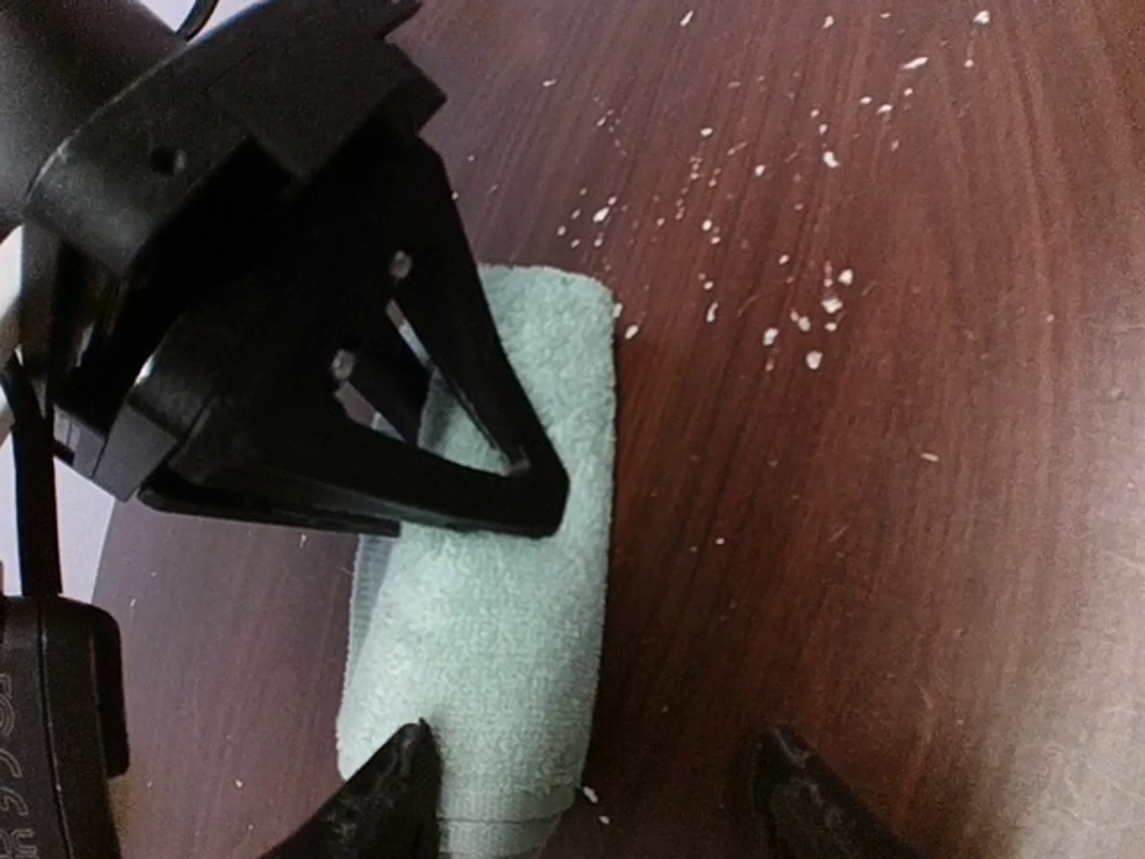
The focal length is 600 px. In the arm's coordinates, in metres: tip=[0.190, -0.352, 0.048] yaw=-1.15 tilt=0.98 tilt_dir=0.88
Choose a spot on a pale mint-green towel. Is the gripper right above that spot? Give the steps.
Pale mint-green towel: at (474, 627)
Going straight down, the gripper lands at: (684, 744)
Error right in the picture ≈ -0.023 m
Error up in the picture ≈ 0.024 m
Picture right, in the arm's axes = (cos(yaw), sin(yaw)) = (cos(-1.15), sin(-1.15)) = (0.408, -0.913)
Picture up, in the arm's axes = (-sin(yaw), cos(yaw)) = (0.913, 0.408)
Move = error right * picture right + error up * picture up = -0.023 * (0.408, -0.913) + 0.024 * (0.913, 0.408) = (0.013, 0.031) m
New position = tip + move = (0.190, -0.352) + (0.013, 0.031) = (0.203, -0.321) m
Length of the move = sqrt(0.013^2 + 0.031^2) = 0.034 m
Lined up (within 0.02 m)? 0.034 >= 0.02, so no
